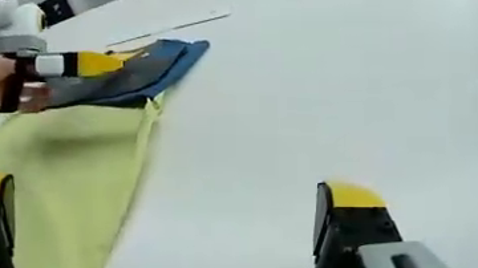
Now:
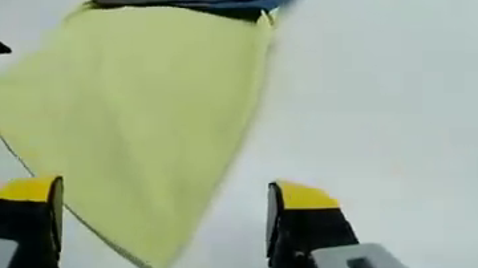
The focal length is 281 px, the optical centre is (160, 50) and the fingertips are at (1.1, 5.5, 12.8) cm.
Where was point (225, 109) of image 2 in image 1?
[117, 186]
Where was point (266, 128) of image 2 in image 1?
[151, 196]
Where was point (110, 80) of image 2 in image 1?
[35, 173]
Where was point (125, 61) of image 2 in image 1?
[45, 157]
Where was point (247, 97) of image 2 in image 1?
[134, 174]
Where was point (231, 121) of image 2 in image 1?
[121, 195]
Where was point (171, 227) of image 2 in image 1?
out of view
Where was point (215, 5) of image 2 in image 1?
[114, 99]
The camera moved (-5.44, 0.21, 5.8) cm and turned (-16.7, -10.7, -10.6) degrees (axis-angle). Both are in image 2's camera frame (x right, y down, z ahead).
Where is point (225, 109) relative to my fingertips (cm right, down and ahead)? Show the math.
In image 1: (117, 186)
Lens distortion: too large to triangulate
Depth: about 19.3 cm
Right of the camera: about 4.6 cm
Down from the camera: about 4.2 cm
Offset = (right, down, depth) - fingertips = (4.6, 4.2, 19.3) - (1.1, 5.5, 12.8) = (3.5, -1.3, 6.5) cm
If I closed now, would that point be between the fingertips? no
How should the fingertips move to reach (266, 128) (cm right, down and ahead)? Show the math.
In image 1: (151, 196)
Lens distortion: too large to triangulate
Depth: about 17.2 cm
Right of the camera: about 7.0 cm
Down from the camera: about 5.1 cm
Offset = (right, down, depth) - fingertips = (7.0, 5.1, 17.2) - (1.1, 5.5, 12.8) = (5.9, -0.4, 4.4) cm
If I closed now, would that point be between the fingertips? no
